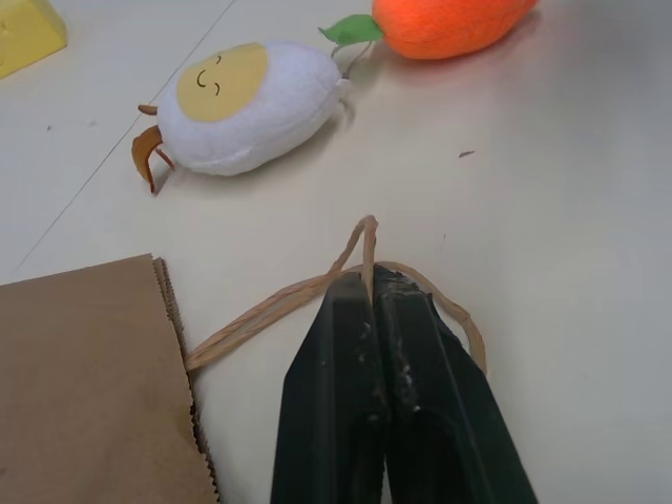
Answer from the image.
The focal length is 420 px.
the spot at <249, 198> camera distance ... 20 cm
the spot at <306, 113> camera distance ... 19 cm
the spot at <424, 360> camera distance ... 6 cm
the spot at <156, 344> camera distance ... 15 cm
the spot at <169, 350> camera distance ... 15 cm
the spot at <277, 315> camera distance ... 15 cm
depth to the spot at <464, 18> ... 19 cm
